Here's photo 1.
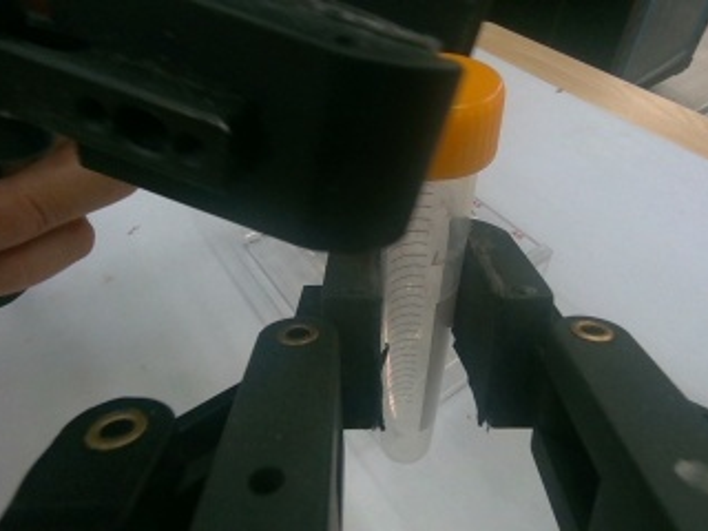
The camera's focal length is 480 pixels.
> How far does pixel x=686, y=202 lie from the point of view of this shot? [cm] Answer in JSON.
{"answer_cm": 31.2}
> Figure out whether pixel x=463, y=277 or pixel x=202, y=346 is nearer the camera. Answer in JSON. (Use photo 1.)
{"answer": "pixel x=463, y=277"}
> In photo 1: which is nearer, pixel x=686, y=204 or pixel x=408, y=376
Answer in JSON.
{"answer": "pixel x=408, y=376"}
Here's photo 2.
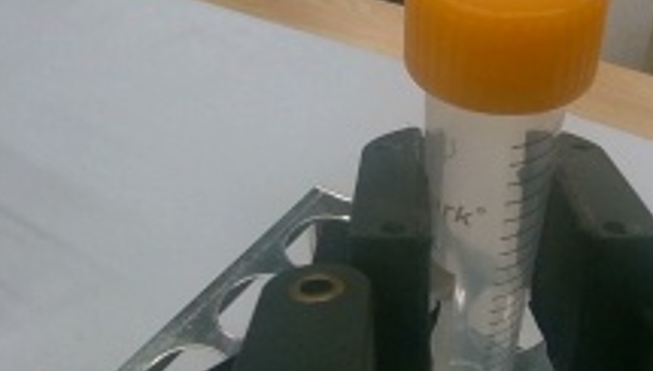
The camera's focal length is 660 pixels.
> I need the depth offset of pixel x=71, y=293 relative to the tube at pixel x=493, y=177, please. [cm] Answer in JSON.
{"answer_cm": 18.7}
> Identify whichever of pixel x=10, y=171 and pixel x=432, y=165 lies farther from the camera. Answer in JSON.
{"answer": "pixel x=10, y=171"}
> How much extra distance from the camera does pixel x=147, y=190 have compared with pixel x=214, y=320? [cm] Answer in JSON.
{"answer_cm": 15.4}
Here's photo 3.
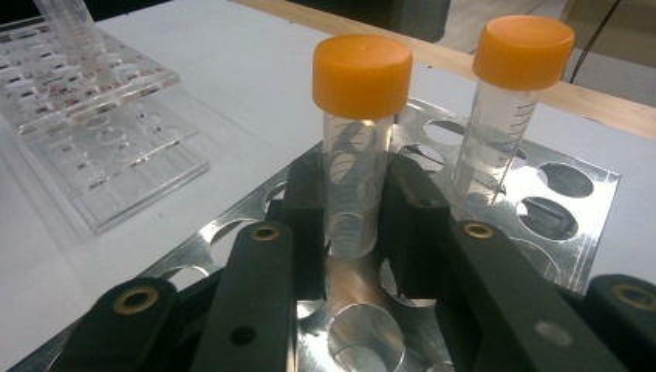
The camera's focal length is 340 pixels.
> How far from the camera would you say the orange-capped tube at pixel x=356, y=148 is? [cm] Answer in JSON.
{"answer_cm": 7.1}
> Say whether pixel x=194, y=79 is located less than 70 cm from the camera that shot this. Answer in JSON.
{"answer": true}
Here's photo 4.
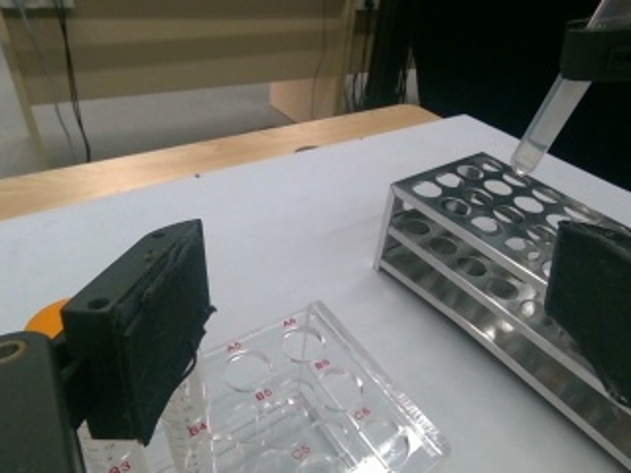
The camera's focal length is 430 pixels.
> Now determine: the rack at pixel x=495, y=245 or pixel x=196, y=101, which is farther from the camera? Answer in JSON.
{"answer": "pixel x=196, y=101"}
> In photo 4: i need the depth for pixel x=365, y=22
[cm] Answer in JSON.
{"answer_cm": 168.1}
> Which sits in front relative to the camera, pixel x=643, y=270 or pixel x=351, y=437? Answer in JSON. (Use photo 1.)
{"answer": "pixel x=351, y=437"}
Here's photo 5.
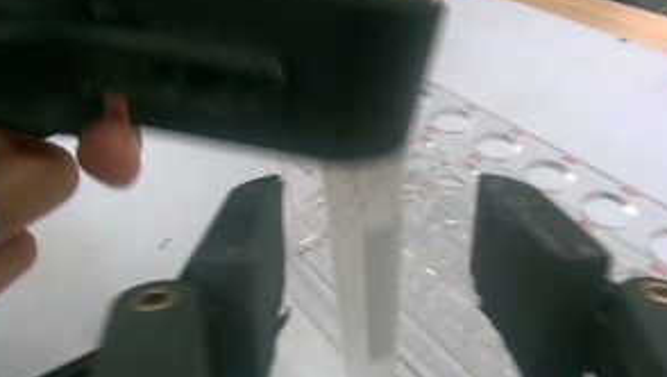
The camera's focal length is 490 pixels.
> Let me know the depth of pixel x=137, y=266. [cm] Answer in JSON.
{"answer_cm": 25.6}
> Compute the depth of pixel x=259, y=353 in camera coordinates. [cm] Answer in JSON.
{"answer_cm": 9.4}
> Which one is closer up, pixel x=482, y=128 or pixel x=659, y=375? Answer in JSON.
{"answer": "pixel x=659, y=375"}
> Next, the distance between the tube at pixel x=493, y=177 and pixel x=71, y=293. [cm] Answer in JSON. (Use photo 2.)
{"answer_cm": 22.0}
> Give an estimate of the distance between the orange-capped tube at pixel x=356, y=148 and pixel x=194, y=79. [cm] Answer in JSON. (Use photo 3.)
{"answer_cm": 30.8}
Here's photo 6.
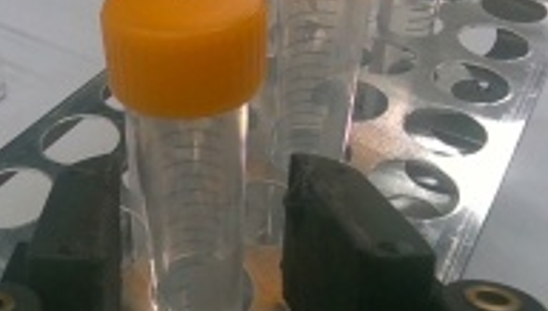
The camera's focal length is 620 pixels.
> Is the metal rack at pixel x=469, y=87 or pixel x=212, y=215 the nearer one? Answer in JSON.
{"answer": "pixel x=212, y=215"}
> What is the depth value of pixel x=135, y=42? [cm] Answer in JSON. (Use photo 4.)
{"answer_cm": 135.0}
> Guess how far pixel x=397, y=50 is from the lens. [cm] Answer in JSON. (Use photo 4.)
{"answer_cm": 141.1}
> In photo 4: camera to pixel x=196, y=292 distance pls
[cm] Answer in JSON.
{"answer_cm": 8.9}
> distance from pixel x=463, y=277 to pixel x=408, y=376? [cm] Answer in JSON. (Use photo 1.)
{"answer_cm": 2.7}
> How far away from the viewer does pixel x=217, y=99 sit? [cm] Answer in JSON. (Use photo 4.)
{"answer_cm": 236.8}
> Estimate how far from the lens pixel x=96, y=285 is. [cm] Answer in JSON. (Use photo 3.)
{"answer_cm": 17.5}
